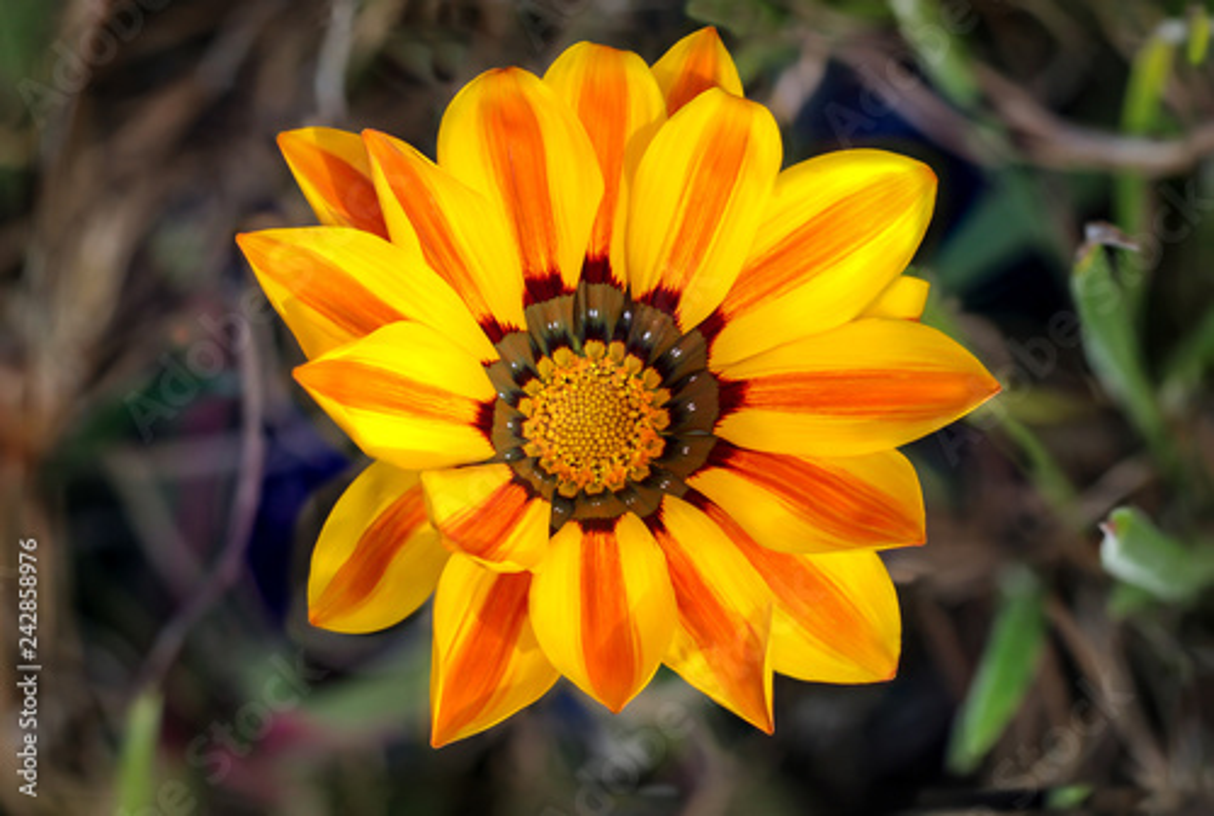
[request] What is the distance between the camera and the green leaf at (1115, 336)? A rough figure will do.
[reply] 20 centimetres.
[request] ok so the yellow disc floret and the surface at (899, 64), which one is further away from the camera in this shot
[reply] The surface at (899, 64).
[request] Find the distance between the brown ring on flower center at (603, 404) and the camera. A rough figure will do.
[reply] 19 centimetres.
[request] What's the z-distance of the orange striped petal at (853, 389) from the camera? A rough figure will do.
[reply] 17 centimetres.
